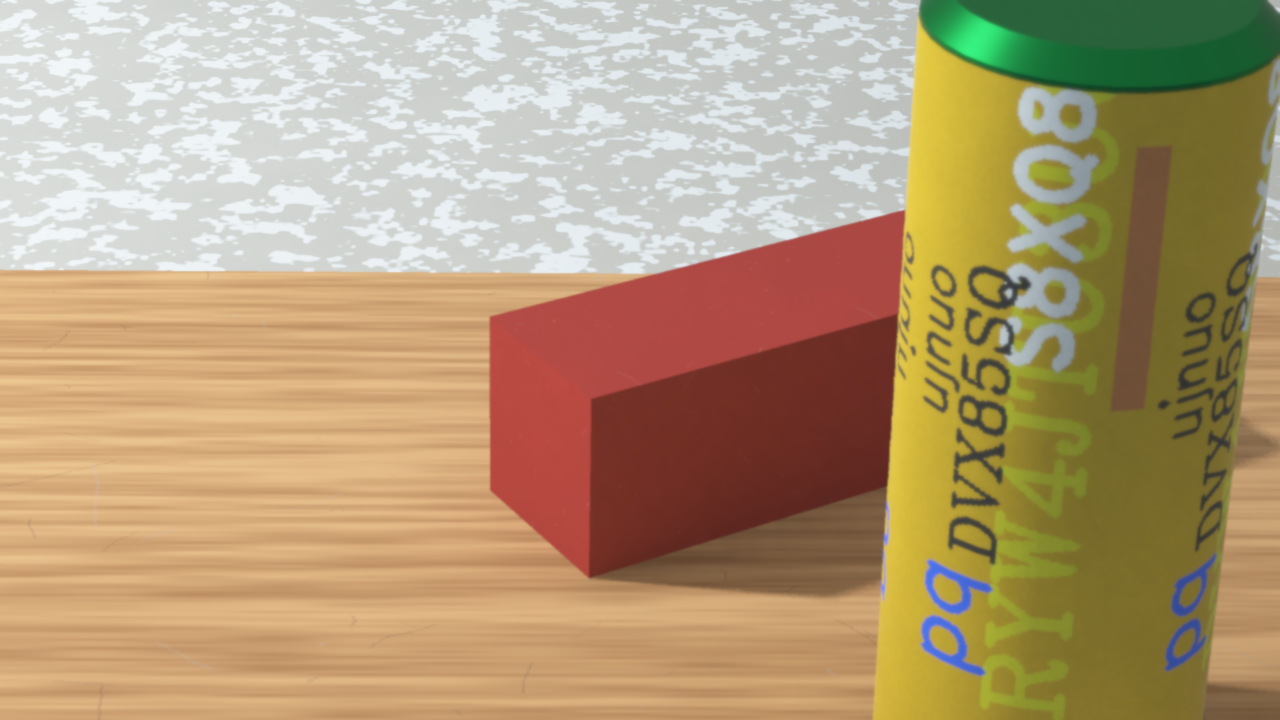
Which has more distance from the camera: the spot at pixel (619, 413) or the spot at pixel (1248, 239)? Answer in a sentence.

Given the spot at pixel (1248, 239) and the spot at pixel (619, 413), the farther one from the lens is the spot at pixel (619, 413).

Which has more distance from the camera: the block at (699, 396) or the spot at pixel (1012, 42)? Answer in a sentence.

Given the spot at pixel (1012, 42) and the block at (699, 396), the farther one from the lens is the block at (699, 396).

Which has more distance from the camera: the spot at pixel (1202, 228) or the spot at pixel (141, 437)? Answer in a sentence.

Given the spot at pixel (141, 437) and the spot at pixel (1202, 228), the farther one from the lens is the spot at pixel (141, 437).

